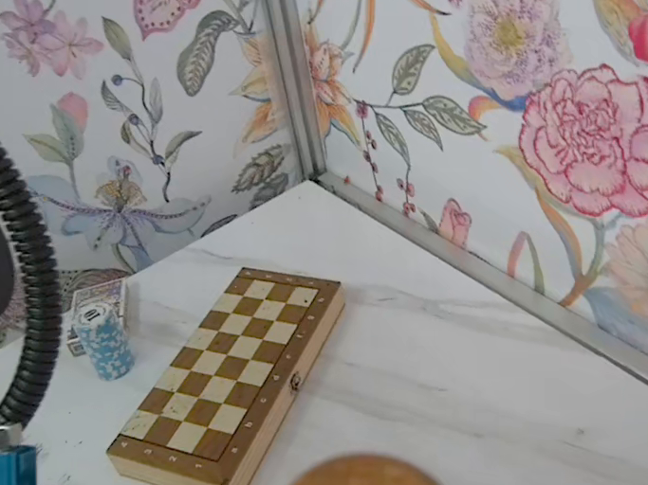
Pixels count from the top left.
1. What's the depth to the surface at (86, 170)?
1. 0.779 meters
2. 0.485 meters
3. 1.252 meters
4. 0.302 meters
1
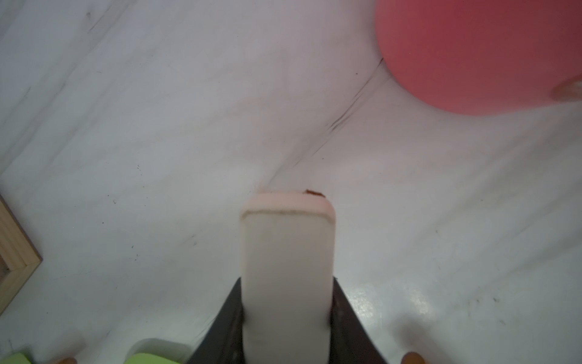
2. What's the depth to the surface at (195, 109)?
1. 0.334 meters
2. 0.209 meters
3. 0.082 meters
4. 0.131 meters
2
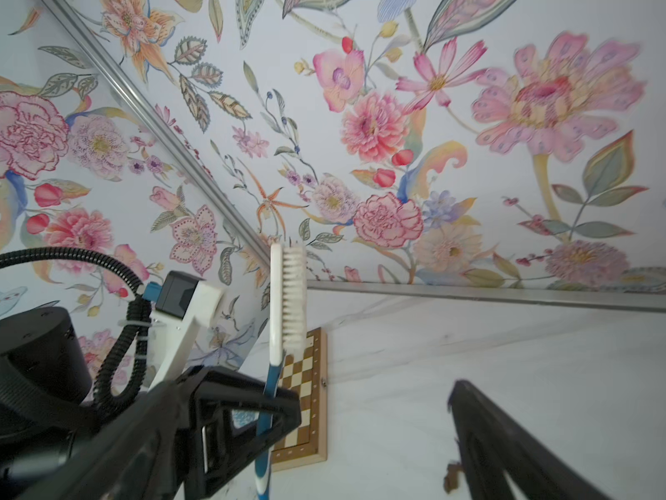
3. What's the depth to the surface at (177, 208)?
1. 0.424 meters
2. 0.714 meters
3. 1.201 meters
2
